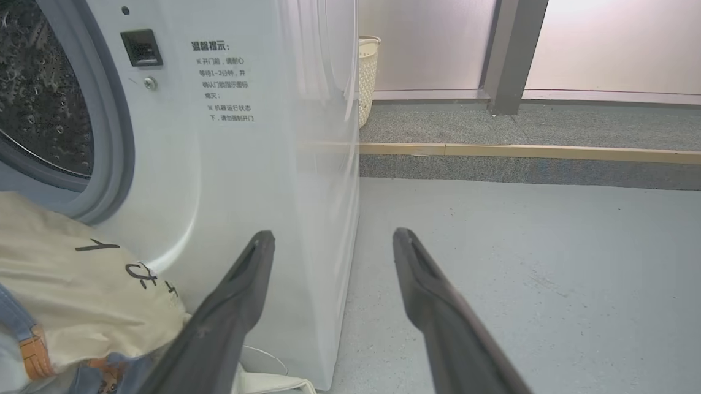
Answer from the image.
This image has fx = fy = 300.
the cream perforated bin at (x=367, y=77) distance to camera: 82.5 cm
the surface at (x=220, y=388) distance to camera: 6.4 cm
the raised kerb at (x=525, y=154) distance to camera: 85.1 cm
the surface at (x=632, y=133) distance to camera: 87.7 cm
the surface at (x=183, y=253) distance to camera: 27.5 cm
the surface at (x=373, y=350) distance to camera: 50.8 cm
